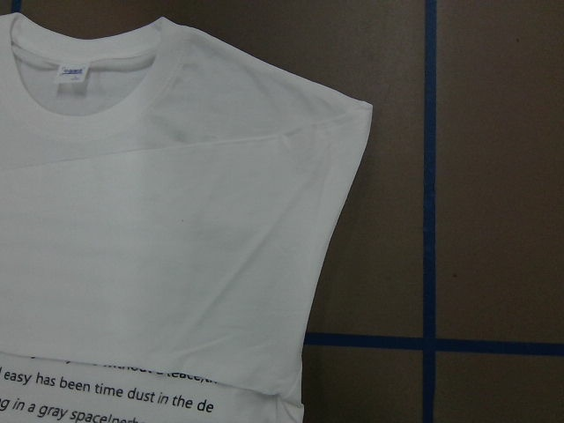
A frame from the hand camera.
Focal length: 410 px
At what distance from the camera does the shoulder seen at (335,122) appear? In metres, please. Its depth is about 0.360 m.
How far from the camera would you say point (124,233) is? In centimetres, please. I'd estimate 36.3 cm.
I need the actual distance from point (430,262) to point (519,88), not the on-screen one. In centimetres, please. I'd say 17.0 cm.
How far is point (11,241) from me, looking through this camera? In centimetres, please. It's about 37.0 cm away.
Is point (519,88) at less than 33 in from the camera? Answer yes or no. Yes
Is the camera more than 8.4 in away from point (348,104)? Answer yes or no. Yes
